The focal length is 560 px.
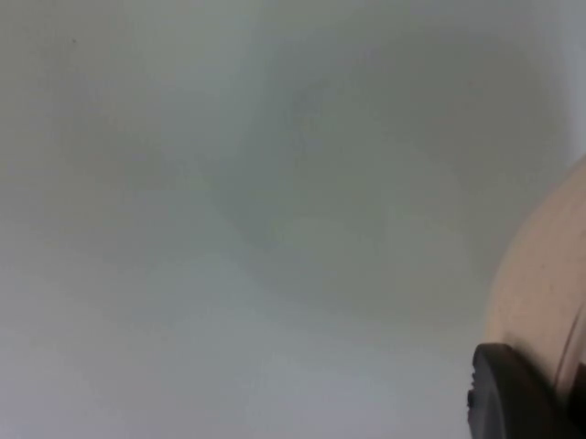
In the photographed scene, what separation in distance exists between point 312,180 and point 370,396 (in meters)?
0.10

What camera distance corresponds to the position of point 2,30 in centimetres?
18.8

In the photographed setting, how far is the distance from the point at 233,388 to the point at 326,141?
105 mm

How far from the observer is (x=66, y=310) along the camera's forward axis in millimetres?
206

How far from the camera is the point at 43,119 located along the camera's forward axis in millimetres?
195

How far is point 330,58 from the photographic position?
0.21 m

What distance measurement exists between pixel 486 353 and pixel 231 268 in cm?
12.3

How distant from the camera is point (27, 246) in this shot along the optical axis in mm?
199

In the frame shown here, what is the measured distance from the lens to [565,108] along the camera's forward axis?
0.785 ft

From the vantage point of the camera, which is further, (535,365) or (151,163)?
(151,163)

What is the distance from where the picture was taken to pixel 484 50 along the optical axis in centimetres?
22.7

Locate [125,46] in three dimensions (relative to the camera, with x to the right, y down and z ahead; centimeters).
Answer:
(-5.9, -6.4, 19.7)

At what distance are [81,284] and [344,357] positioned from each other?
0.11 m

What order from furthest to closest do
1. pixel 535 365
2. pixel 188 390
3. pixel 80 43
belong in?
1. pixel 188 390
2. pixel 80 43
3. pixel 535 365

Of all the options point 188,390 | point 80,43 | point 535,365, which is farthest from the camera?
point 188,390

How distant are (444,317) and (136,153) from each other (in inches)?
5.61

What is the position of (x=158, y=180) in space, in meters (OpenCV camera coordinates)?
(-0.050, -0.018, 0.206)

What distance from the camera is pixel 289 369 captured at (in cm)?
22.9

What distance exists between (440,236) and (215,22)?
0.402 feet

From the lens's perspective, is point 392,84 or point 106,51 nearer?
point 106,51

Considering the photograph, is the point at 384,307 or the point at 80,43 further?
the point at 384,307

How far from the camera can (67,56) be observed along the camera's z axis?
0.19 metres

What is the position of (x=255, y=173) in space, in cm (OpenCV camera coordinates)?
(-1.5, -2.2, 21.4)
